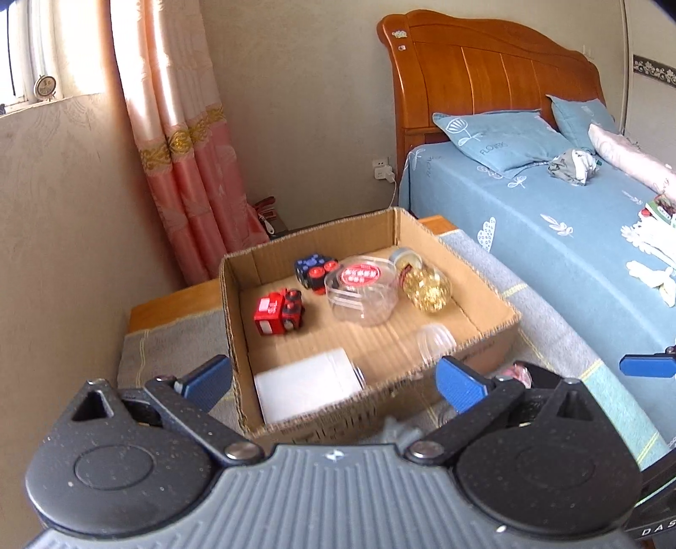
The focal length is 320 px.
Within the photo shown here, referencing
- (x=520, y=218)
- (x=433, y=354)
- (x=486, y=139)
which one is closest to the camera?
(x=433, y=354)

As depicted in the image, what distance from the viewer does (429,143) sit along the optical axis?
1.226 m

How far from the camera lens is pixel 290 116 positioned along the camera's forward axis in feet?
3.900

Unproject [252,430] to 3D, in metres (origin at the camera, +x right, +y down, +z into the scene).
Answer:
(-0.058, 0.106, 0.203)

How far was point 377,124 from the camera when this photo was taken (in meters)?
1.310

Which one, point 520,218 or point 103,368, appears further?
point 520,218

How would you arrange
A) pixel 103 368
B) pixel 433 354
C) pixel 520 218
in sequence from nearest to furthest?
pixel 433 354
pixel 103 368
pixel 520 218

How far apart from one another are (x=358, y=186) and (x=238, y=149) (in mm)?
596

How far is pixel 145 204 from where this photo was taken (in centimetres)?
60.9

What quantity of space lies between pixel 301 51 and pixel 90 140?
39.30 inches

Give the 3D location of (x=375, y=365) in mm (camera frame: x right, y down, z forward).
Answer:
(41, 81, 304)

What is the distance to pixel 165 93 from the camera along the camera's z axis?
1.547 feet

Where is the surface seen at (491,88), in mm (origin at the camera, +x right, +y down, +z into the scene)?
(747, -924, 1145)

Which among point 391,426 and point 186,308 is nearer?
point 391,426

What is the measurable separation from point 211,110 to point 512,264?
3.304 feet

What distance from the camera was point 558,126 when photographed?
1.253 meters

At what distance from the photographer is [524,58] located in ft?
3.641

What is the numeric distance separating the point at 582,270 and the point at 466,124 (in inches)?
32.45

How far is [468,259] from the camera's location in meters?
0.443

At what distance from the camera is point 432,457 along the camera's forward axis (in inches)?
2.13

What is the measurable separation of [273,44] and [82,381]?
1.284 metres

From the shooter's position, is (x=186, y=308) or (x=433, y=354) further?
(x=186, y=308)

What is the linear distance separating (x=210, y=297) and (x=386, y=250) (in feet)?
0.881
